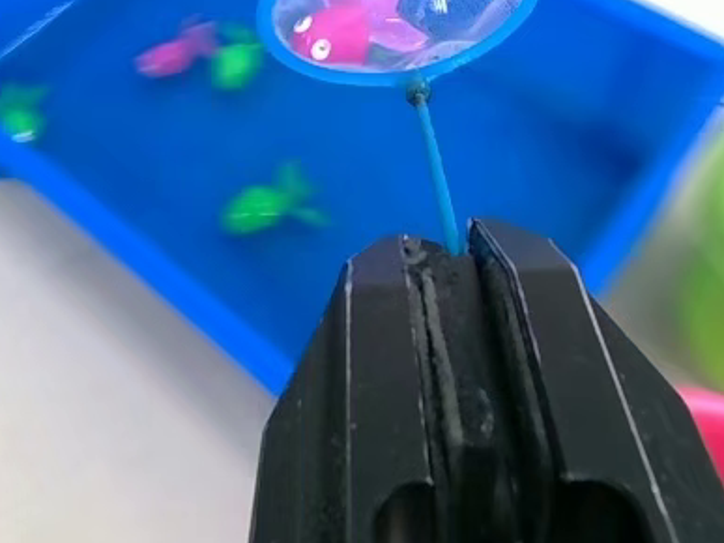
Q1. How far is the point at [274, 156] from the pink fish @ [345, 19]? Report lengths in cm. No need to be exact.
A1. Looks like 11 centimeters.

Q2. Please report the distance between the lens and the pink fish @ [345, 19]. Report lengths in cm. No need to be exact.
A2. About 19 centimeters.

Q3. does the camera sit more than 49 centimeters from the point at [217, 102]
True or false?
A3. false

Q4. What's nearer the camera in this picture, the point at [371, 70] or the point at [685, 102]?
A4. Going with the point at [371, 70].

